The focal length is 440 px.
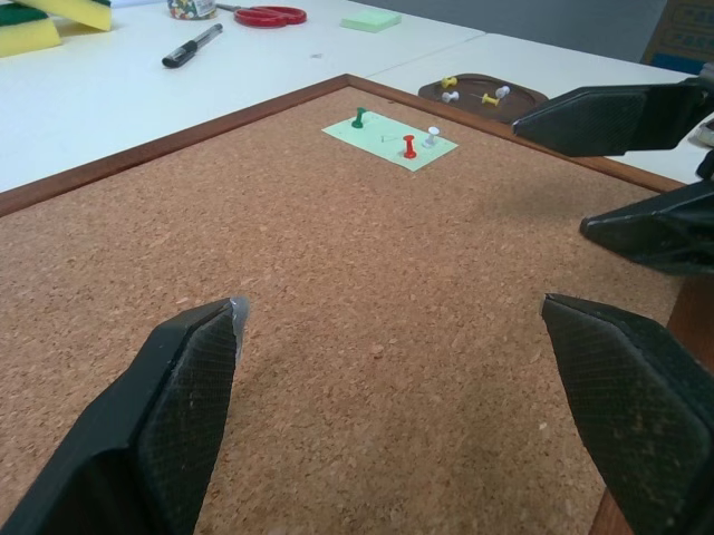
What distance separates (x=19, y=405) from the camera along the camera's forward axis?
0.14 m

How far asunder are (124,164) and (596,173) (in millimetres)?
275

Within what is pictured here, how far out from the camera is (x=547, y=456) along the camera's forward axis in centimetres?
13.1

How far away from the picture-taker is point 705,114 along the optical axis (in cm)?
17.5

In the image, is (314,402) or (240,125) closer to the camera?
(314,402)

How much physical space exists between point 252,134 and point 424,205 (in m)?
0.13

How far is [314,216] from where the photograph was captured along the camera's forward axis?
0.21 metres

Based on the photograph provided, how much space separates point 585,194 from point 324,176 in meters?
0.15

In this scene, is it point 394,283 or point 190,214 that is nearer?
point 394,283

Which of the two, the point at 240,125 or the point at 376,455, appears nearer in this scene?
the point at 376,455

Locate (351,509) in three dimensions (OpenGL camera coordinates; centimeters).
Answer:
(-0.1, -6.4, -11.8)

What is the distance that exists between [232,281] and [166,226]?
5.2cm

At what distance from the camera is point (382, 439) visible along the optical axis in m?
0.13

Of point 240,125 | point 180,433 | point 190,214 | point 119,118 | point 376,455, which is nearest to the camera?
point 180,433

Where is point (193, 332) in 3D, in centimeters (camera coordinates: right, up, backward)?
(-2.9, -1.1, -7.9)

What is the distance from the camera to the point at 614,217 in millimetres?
121

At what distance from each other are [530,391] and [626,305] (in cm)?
6.7

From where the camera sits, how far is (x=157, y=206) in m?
0.22

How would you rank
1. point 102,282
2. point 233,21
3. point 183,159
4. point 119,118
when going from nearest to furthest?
point 102,282 < point 183,159 < point 119,118 < point 233,21

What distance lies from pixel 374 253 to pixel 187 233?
86 millimetres

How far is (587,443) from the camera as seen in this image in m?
0.08

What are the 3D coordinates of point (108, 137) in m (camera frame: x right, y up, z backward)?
(-0.164, 0.089, -0.288)

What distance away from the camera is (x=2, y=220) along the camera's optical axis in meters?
0.20
